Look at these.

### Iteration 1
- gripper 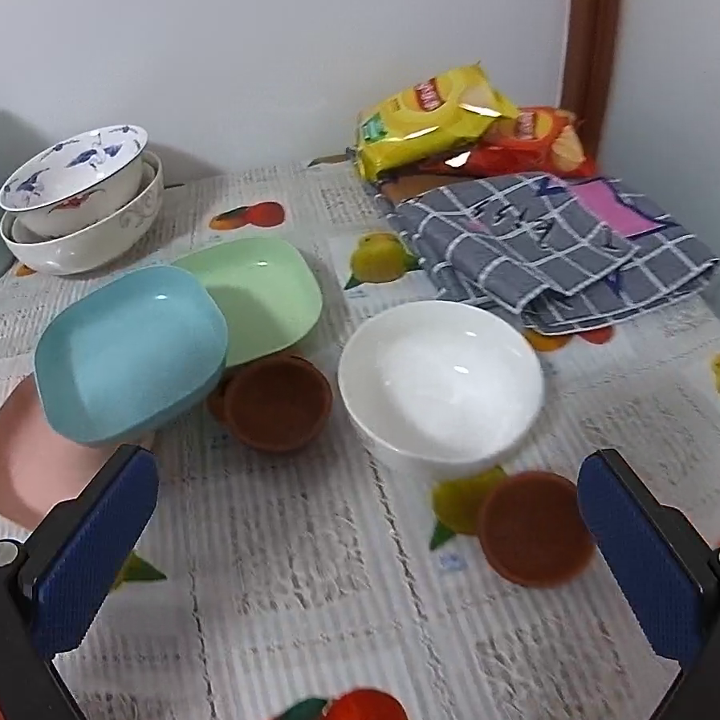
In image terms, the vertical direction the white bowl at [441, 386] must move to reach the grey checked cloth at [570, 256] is up.
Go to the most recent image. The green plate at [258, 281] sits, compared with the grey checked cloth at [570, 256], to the left in the photo.

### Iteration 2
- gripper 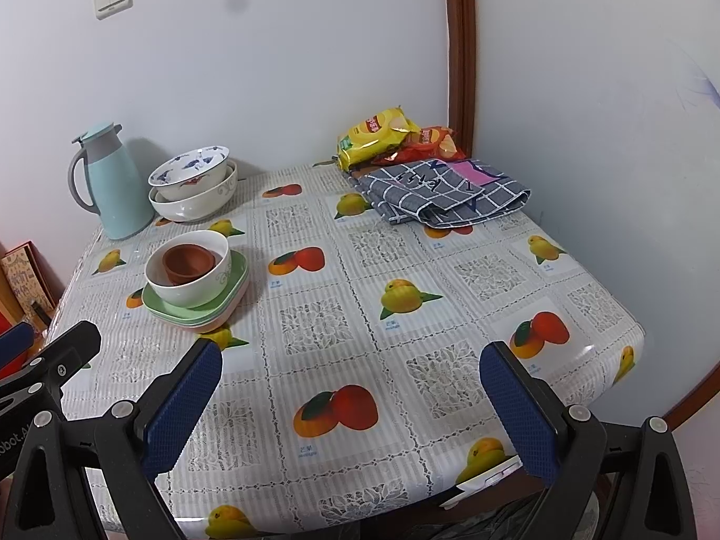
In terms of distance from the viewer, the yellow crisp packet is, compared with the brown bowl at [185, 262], farther.
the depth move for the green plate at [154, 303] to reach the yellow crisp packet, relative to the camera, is farther
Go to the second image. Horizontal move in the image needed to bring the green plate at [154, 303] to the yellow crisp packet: right.
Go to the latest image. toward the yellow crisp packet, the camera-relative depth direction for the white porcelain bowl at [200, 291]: farther
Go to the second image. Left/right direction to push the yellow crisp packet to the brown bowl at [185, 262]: left.
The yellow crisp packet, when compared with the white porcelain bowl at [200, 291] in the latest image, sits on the right.
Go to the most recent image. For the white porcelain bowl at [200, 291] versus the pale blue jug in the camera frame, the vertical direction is down.
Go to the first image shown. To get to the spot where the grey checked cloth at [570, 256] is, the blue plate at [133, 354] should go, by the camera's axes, 35.0 cm right, 8.0 cm up and 7.5 cm forward.
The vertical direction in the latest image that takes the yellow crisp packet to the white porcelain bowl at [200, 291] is down.
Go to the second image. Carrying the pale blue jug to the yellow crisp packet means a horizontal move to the right in the frame.
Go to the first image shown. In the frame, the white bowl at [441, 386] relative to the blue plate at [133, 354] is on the right.
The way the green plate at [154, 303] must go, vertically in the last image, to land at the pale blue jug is up.
